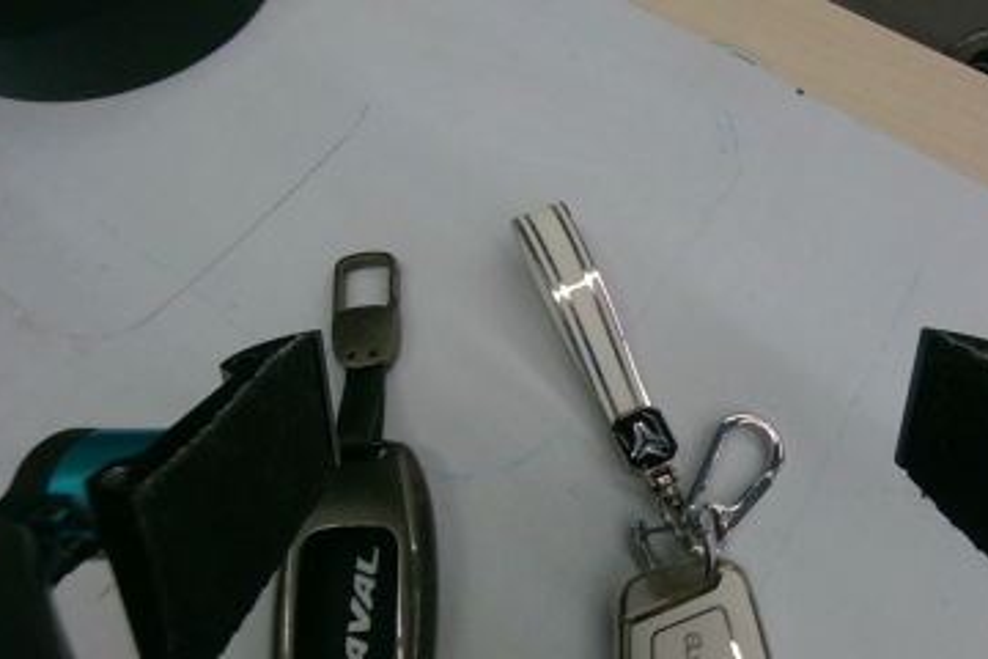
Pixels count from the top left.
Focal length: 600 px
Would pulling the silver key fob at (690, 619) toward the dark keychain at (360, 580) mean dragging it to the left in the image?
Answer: Yes.
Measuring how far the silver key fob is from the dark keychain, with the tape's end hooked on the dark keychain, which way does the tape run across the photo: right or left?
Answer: Right.
